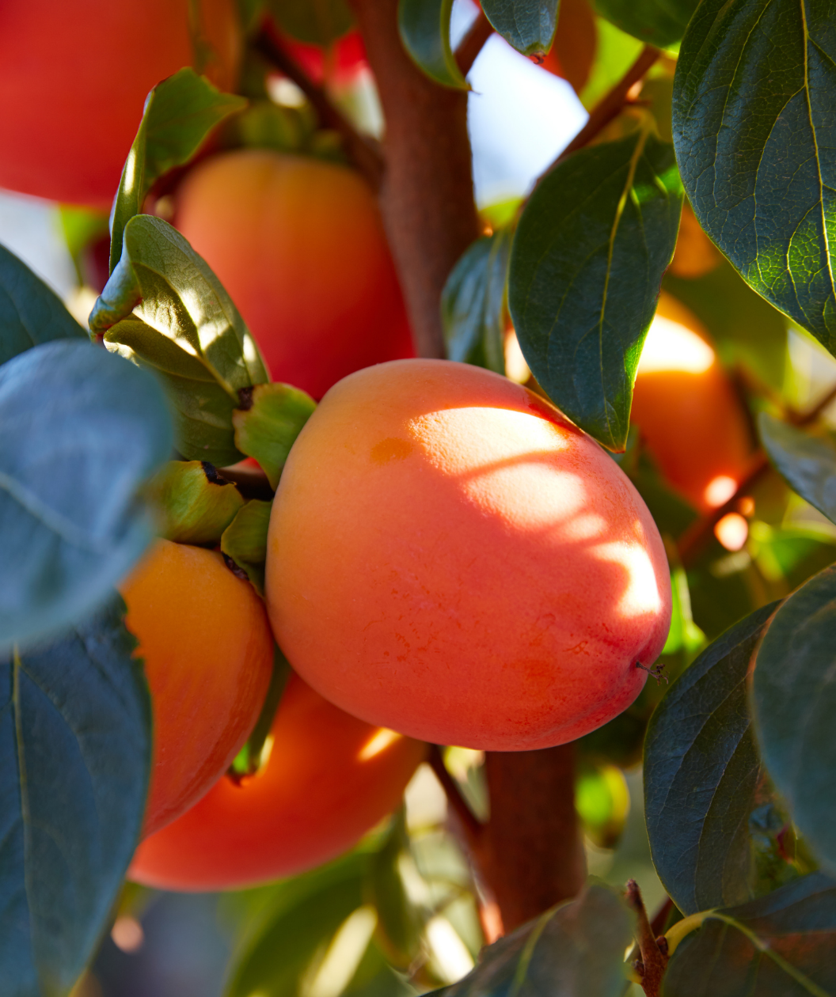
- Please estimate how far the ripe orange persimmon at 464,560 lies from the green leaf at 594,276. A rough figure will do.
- 8 centimetres
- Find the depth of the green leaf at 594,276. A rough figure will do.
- 28 centimetres
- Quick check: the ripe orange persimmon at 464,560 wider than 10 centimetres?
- no
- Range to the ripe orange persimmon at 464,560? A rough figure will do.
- 24 centimetres
